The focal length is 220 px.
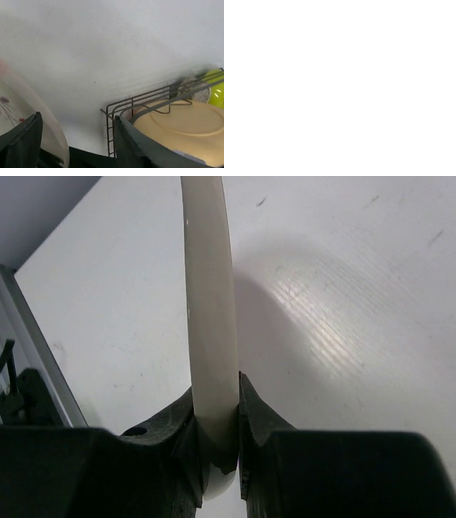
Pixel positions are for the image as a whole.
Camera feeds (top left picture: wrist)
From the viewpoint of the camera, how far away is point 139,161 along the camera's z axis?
3.22 inches

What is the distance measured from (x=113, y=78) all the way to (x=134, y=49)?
0.232ft

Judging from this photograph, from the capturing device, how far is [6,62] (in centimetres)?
31.5

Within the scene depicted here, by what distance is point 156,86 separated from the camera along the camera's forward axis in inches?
20.27

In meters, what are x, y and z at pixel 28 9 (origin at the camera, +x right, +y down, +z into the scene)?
(-0.121, -0.109, 0.317)

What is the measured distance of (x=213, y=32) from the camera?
0.589 metres

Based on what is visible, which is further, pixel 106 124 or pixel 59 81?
pixel 106 124

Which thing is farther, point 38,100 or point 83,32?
point 83,32

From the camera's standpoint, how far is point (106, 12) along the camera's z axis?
39.5cm

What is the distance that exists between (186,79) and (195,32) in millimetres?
114

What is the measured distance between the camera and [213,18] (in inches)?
22.59

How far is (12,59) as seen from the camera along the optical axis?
31.9cm

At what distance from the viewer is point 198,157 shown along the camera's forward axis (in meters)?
0.329

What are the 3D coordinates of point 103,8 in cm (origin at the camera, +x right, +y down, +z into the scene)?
(-1.5, -12.9, 39.0)

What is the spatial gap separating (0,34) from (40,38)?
0.058 m

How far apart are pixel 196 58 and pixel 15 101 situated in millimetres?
491

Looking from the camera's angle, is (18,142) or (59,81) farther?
(59,81)

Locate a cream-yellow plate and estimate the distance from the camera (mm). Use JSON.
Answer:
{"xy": [190, 127], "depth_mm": 368}
